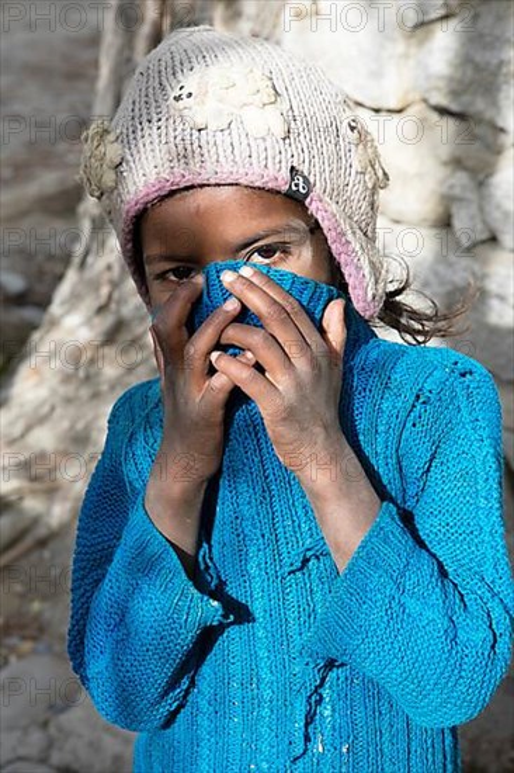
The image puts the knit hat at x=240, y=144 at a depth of 1187 millimeters.
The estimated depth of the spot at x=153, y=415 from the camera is 1273 millimeters.
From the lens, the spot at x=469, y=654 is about 1107 millimeters away.
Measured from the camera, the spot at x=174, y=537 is 1178 millimeters away.
